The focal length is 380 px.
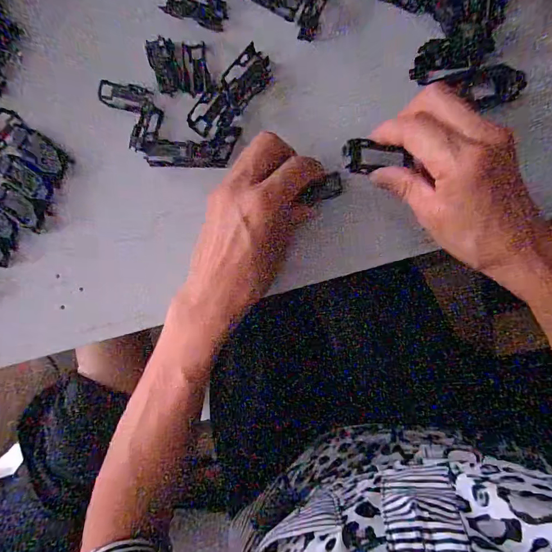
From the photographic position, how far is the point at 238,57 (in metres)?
0.300

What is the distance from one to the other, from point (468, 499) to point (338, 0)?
13.96 inches

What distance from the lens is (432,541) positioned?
8.05 inches

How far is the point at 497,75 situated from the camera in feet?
0.914

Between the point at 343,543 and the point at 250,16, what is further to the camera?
the point at 250,16

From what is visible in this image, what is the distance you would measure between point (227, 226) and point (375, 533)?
199 millimetres

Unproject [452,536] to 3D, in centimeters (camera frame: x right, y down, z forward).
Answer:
(9.4, 13.8, 20.3)

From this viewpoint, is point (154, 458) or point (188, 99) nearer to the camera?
point (154, 458)

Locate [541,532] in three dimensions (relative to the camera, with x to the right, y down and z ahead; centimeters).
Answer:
(13.3, 12.8, 19.1)

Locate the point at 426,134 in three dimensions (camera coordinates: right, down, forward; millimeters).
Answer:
(90, -84, 228)

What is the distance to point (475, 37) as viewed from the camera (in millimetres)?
279

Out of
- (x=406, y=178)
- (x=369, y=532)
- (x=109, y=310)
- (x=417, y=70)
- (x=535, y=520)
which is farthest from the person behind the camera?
(x=109, y=310)

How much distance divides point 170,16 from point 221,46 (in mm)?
47

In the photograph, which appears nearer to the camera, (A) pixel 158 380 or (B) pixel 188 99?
(A) pixel 158 380

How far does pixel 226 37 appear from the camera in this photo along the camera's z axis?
30.3 centimetres

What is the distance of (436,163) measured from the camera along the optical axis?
0.725 feet

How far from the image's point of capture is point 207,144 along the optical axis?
0.996 ft

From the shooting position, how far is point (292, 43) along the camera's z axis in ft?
0.988

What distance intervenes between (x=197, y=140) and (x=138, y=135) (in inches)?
1.84

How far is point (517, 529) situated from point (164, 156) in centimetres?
32.8

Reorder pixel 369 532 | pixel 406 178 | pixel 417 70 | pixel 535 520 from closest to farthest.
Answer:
pixel 535 520, pixel 369 532, pixel 406 178, pixel 417 70

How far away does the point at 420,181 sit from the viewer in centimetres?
25.0

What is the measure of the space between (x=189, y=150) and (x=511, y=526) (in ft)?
1.041
